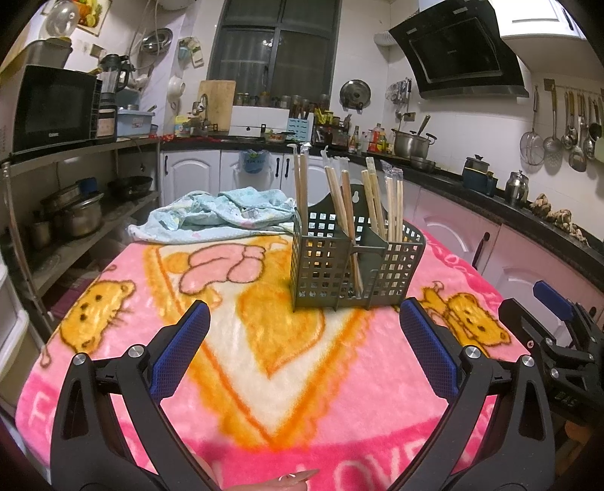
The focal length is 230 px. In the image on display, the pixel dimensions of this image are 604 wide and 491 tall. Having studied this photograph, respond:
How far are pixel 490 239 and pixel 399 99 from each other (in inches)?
66.46

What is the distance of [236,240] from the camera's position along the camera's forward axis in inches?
18.49

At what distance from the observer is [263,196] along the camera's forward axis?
0.64m

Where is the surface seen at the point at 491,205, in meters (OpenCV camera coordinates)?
(0.508, -0.093, 0.465)

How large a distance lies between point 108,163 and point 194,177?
2.149ft

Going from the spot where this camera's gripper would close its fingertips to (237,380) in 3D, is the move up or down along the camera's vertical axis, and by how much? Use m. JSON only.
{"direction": "down", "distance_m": 0.102}

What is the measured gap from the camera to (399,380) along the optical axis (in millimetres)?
204

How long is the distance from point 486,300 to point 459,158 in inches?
45.41

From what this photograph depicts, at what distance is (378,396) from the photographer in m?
0.19

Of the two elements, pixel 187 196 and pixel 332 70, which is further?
pixel 332 70

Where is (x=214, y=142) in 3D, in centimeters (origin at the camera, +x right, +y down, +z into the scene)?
(-55.0, -62.4, 131.3)

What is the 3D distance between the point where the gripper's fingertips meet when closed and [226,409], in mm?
137

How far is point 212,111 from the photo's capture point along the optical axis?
163.1cm

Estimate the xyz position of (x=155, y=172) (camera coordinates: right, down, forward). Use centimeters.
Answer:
(-96.1, -44.6, 127.0)

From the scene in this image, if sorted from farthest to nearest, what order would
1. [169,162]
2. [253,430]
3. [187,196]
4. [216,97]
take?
[216,97] → [169,162] → [187,196] → [253,430]

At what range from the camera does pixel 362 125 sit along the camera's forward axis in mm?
1938

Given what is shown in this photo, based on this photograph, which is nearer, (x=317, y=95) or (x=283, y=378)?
(x=283, y=378)

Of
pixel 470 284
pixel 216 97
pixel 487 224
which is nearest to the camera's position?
pixel 470 284

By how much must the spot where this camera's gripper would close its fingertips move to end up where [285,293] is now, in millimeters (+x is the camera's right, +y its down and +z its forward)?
(-23, 43, 203)

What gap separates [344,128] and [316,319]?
1.92 m

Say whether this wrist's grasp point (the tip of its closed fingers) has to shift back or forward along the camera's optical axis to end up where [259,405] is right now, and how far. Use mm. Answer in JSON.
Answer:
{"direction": "forward", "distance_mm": 40}

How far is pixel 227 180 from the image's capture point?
143.1 centimetres

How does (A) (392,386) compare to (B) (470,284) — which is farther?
(B) (470,284)

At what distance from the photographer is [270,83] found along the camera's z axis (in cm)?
175.8

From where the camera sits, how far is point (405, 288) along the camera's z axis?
321 mm

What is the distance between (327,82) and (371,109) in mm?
485

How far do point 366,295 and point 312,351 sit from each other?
0.394 ft
